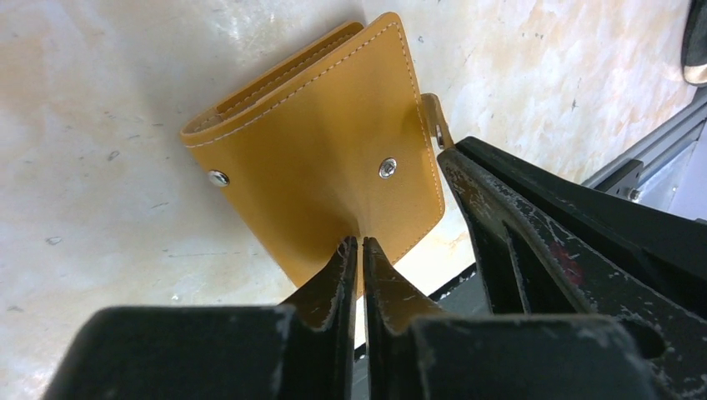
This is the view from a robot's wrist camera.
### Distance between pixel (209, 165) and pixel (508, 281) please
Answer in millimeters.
About 107 millimeters, straight-line.

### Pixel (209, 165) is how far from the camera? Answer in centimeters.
Depth: 10.6 centimeters.

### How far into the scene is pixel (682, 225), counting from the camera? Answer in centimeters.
8.5 centimeters, roughly.

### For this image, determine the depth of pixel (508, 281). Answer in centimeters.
Somewhere near 12.7 centimeters.

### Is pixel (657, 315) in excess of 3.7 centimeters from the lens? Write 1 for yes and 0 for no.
1

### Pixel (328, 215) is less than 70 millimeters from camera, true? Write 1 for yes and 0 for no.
0

